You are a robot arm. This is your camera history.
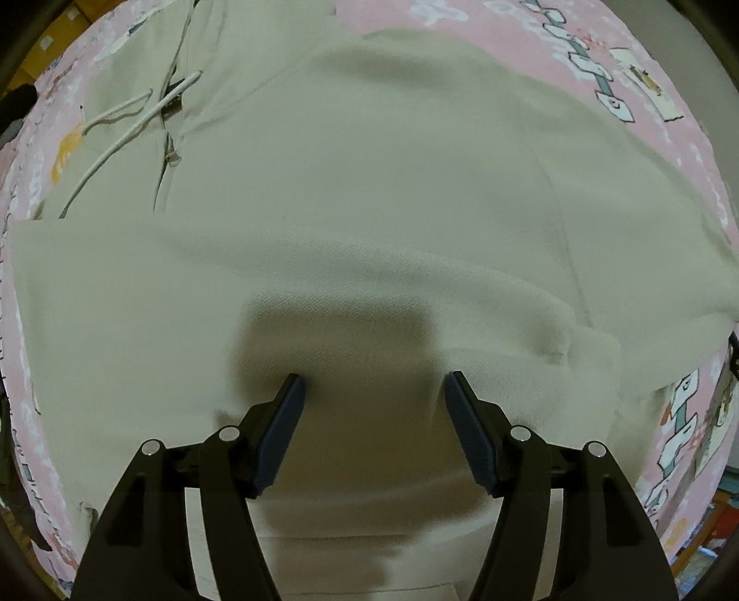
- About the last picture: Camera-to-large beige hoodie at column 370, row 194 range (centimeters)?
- about 12.5 centimeters
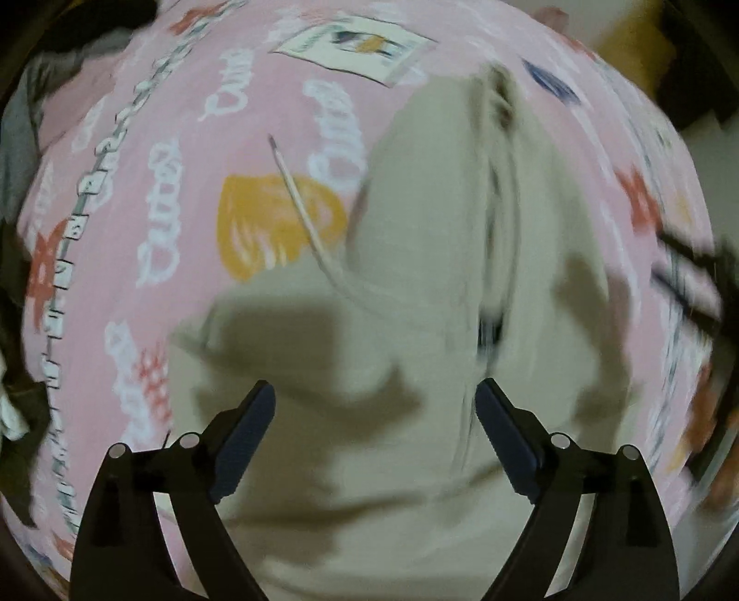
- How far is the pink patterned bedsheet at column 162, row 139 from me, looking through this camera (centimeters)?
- about 21.7 centimeters
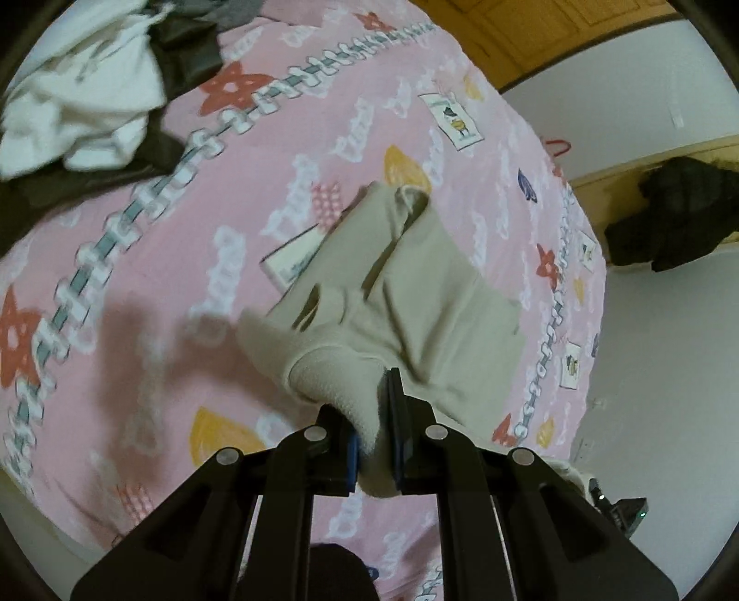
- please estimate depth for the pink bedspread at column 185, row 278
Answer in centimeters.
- about 27.6 centimeters
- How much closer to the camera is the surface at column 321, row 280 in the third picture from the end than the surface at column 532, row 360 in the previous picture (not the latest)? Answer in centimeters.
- 9.4 centimeters
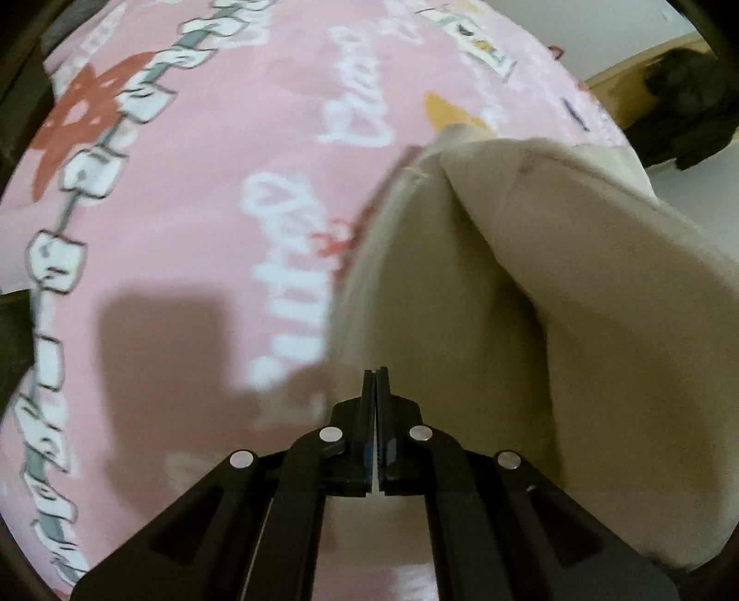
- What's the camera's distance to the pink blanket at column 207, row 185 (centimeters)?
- about 14.2 centimeters
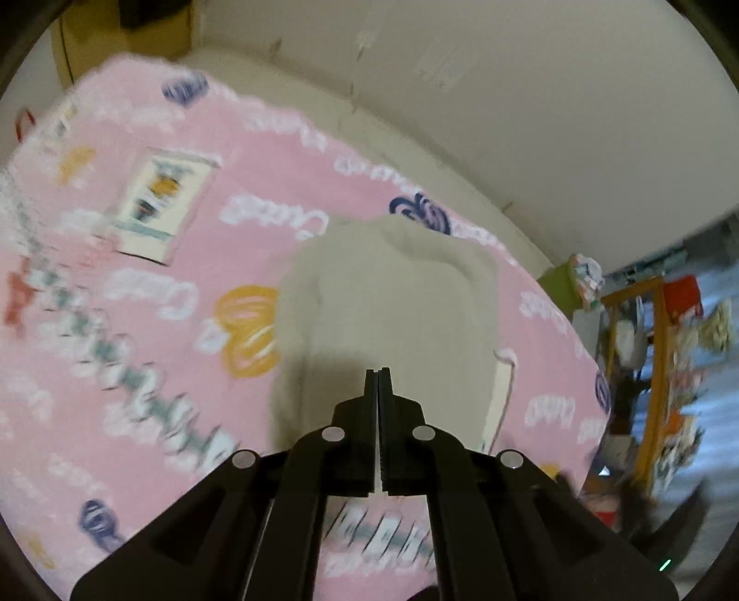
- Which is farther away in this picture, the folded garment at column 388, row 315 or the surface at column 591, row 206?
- the surface at column 591, row 206
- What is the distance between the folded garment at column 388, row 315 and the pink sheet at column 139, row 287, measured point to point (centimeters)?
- about 32.2 centimeters
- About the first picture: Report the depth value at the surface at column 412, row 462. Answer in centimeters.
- about 12.0 centimeters
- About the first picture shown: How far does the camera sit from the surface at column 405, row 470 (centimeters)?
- about 12.0 centimeters
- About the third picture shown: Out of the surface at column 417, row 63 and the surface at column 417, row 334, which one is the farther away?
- the surface at column 417, row 63
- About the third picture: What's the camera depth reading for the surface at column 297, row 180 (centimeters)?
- about 35.3 centimeters
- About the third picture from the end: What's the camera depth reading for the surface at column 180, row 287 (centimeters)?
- about 27.3 centimeters
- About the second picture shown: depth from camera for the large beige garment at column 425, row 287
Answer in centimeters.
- about 21.0 centimeters
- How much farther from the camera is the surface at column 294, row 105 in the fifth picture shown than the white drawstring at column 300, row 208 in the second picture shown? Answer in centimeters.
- 80.1 centimeters
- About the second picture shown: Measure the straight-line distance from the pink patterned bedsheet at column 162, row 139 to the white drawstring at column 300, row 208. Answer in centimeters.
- about 20.7 centimeters
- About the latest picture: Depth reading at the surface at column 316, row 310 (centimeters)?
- about 33.0 centimeters
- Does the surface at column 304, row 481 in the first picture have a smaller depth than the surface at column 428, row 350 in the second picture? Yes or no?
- yes
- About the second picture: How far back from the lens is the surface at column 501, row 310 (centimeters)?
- about 21.8 centimeters
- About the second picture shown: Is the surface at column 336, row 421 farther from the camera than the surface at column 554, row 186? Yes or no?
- no
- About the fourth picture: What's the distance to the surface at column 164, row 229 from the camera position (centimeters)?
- about 13.0 centimeters
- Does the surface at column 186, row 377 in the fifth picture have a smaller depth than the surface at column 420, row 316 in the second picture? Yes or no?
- no
